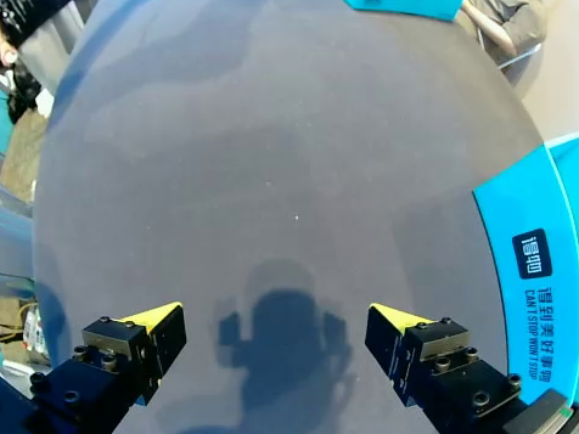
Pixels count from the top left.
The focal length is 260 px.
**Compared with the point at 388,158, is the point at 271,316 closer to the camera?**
yes

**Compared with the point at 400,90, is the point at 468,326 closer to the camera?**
yes

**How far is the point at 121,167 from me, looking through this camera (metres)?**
0.28 m.

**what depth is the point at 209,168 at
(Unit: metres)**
0.28 m from the camera.

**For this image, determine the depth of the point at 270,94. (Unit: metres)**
I'd estimate 0.31 m.

